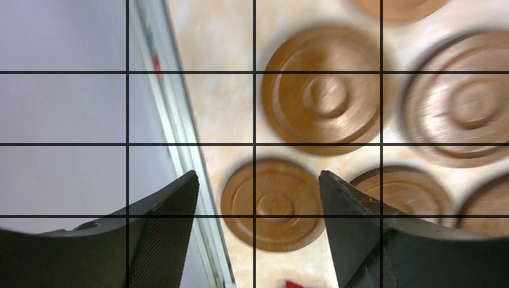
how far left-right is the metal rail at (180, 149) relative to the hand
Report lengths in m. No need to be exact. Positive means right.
-0.09

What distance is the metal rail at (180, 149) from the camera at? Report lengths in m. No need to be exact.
0.29

